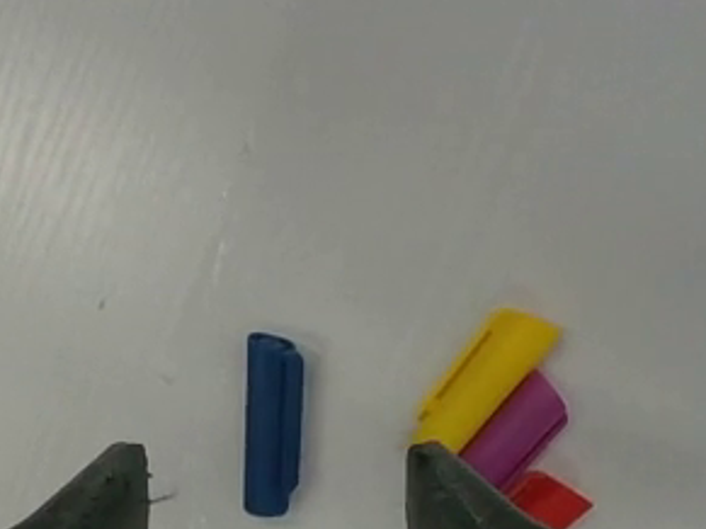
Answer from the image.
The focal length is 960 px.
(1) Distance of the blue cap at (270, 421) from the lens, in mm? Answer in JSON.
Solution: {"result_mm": 215}
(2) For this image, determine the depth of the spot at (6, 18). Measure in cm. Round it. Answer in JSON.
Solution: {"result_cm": 22}
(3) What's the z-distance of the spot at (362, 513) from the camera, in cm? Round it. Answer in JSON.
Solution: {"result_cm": 22}
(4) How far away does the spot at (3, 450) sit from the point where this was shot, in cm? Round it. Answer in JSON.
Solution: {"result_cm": 23}
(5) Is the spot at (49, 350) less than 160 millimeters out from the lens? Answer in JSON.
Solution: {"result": false}
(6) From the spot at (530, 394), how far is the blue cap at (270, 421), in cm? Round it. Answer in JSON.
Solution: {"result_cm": 6}
